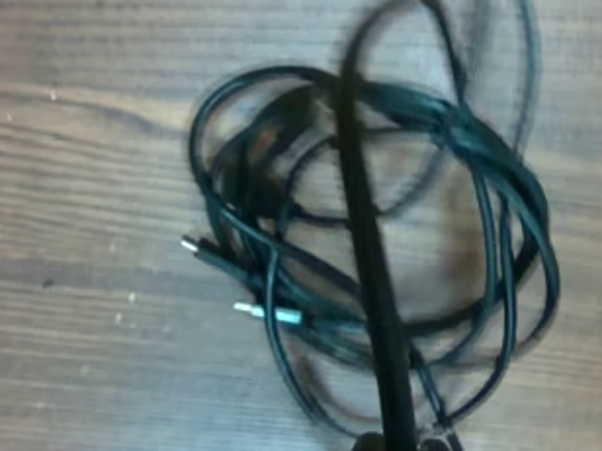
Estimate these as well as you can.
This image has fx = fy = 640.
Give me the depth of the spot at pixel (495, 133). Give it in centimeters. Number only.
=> 27.1
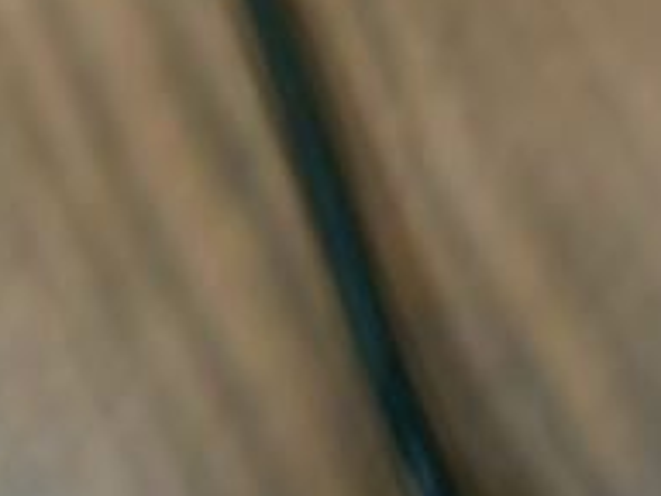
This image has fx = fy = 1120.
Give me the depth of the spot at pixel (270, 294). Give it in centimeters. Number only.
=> 10.8
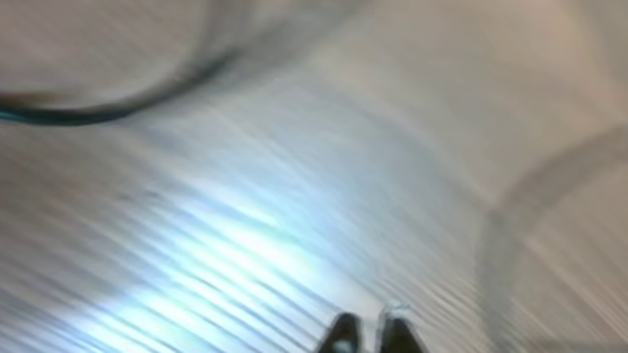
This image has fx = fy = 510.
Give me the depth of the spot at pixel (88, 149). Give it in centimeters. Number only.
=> 21.8
